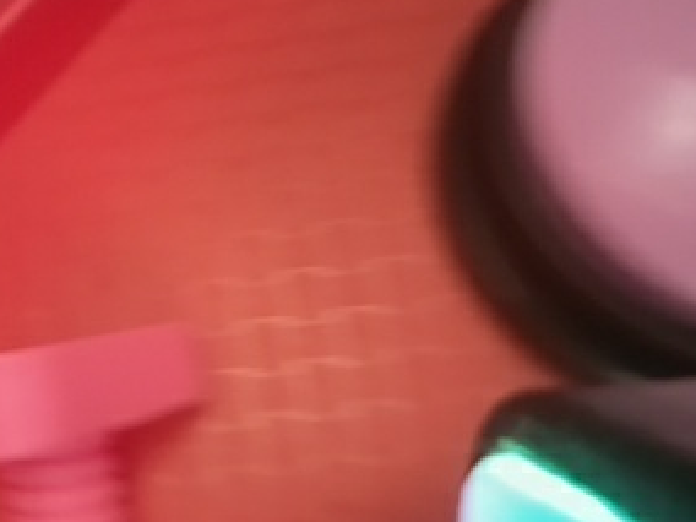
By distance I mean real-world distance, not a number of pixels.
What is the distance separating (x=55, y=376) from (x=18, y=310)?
0.100ft

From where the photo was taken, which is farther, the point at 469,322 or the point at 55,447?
the point at 469,322

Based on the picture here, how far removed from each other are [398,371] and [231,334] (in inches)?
1.18

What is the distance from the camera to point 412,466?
0.472 ft

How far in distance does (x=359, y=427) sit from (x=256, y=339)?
2.3 cm

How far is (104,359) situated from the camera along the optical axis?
0.126 metres

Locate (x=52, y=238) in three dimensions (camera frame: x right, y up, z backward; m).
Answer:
(-0.055, 0.004, -0.147)

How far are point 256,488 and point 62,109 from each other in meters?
0.082

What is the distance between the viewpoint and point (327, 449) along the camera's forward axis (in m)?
0.143

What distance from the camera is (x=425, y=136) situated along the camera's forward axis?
6.33 inches

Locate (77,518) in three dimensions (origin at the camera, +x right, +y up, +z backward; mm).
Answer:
(-41, -41, -122)

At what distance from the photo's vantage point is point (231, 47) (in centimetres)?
16.2

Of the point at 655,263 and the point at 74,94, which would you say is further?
the point at 74,94

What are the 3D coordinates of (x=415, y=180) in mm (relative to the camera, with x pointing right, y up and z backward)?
(13, 15, -158)

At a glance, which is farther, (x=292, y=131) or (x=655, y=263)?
(x=292, y=131)

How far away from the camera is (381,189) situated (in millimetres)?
157

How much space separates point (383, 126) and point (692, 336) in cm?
6.7

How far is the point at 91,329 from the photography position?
143 mm

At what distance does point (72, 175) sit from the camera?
0.495ft

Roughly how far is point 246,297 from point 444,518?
0.050 m

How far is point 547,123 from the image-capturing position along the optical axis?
124 mm
